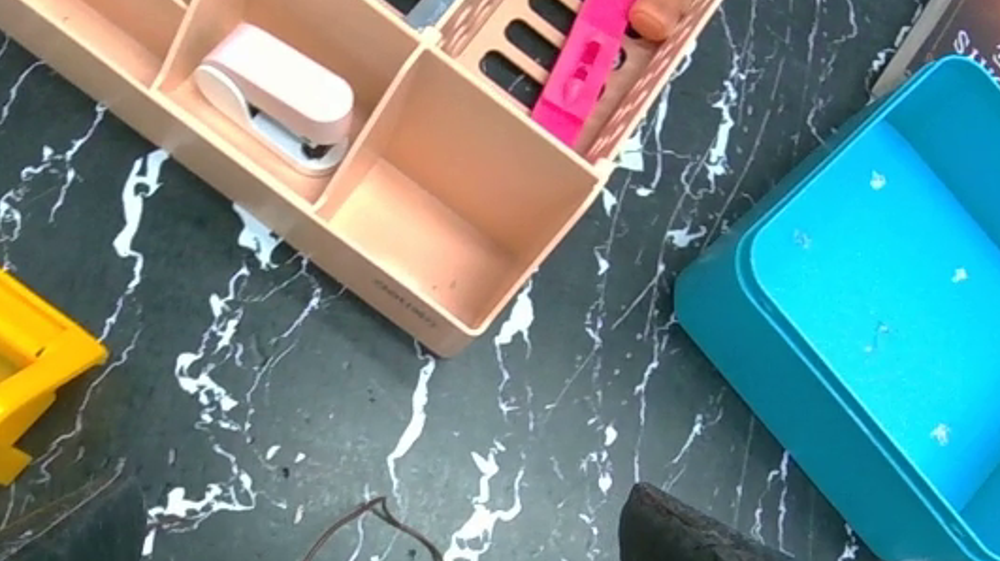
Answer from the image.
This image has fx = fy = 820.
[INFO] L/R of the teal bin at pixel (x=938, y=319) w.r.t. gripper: right
